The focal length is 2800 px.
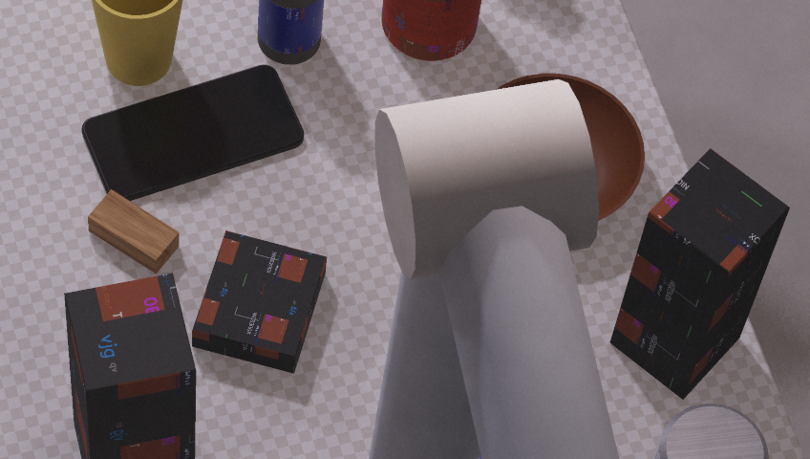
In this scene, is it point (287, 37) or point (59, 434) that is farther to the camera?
point (287, 37)

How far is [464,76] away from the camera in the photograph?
2.136 meters

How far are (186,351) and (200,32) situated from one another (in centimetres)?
42.2

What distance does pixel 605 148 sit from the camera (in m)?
2.103

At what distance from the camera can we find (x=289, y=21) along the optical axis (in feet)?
6.815

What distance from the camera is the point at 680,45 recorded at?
3.111 m

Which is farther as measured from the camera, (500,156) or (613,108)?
(613,108)

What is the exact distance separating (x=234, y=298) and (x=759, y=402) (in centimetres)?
38.5

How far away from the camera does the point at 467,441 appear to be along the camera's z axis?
5.133 ft

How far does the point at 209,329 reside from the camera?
1985mm

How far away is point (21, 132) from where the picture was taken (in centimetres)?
208.4

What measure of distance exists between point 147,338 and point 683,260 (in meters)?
0.365

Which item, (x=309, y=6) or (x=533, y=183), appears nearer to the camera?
(x=533, y=183)

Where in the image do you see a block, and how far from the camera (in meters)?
[133,231], 2.025 meters

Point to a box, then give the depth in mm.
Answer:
(259, 301), 1999 mm

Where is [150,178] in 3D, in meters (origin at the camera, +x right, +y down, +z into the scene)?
(-0.188, -0.038, 2.063)

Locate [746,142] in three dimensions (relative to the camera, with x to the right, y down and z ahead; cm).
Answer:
(37.3, -9.4, 305.4)

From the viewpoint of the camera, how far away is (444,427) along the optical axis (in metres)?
1.534

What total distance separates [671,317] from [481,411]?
2.174ft
